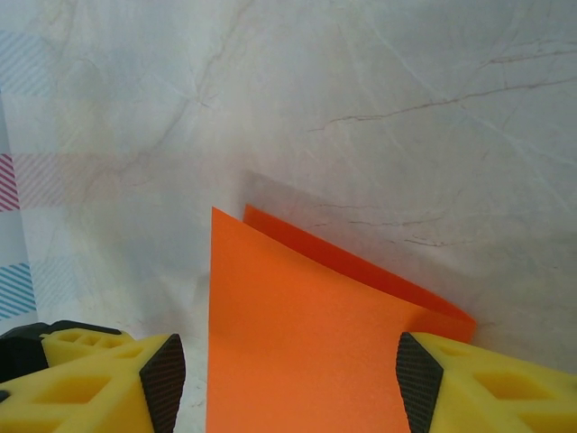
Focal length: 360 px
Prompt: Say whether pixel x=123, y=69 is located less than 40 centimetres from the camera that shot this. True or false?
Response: True.

